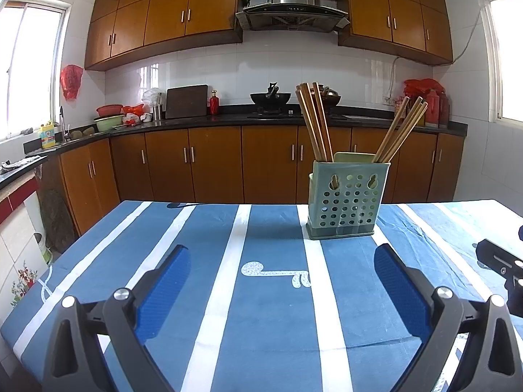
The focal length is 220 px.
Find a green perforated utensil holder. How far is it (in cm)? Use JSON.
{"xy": [347, 187], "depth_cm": 35.0}
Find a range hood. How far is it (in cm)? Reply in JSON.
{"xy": [293, 9], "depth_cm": 123.2}
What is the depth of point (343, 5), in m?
1.402
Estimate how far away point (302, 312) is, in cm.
23.2
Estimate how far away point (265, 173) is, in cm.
152.8
